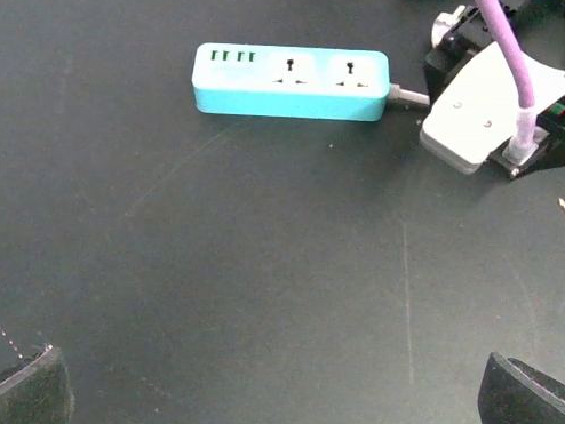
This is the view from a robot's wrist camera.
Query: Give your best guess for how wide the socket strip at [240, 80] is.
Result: Probably around 5.6 centimetres.
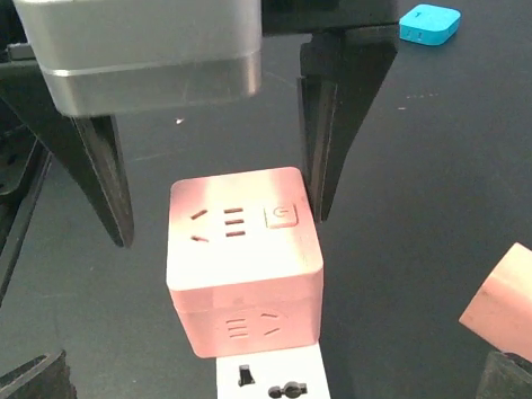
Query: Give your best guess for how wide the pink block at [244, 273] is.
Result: Probably around 5.8 centimetres.
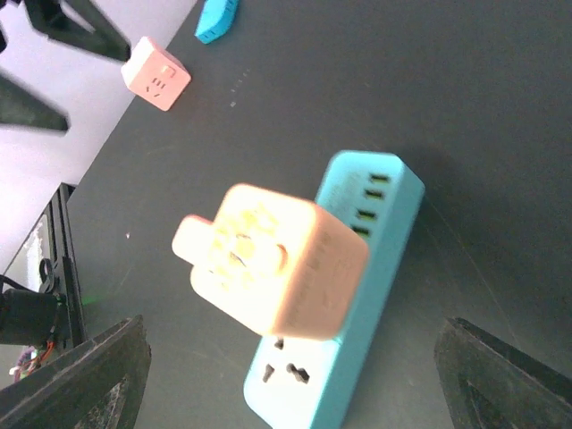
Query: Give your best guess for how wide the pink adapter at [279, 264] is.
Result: Probably around 7.5 centimetres.
